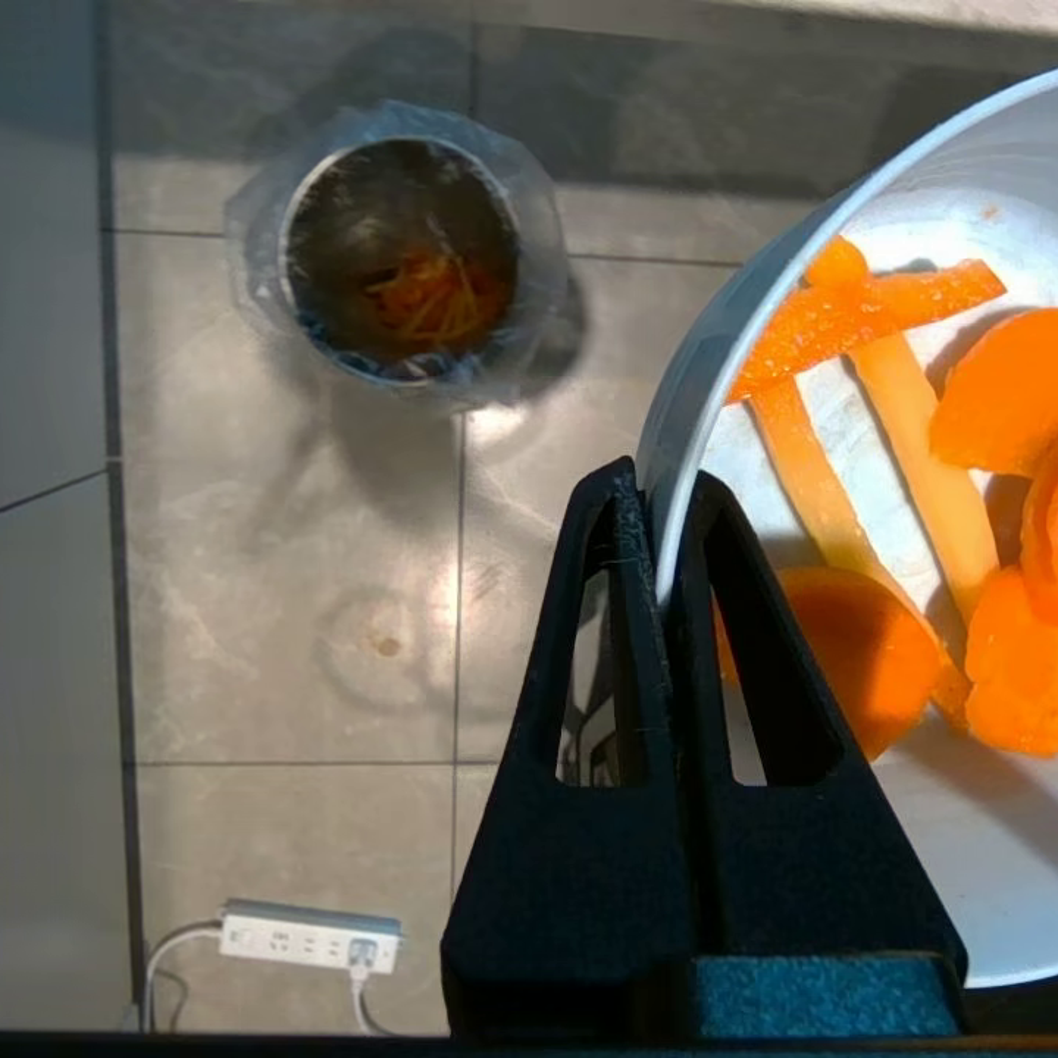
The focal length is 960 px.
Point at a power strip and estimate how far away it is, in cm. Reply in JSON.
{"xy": [269, 930], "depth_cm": 112.9}
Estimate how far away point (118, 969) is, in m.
1.011
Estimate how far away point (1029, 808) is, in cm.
15.5
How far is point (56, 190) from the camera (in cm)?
78.4
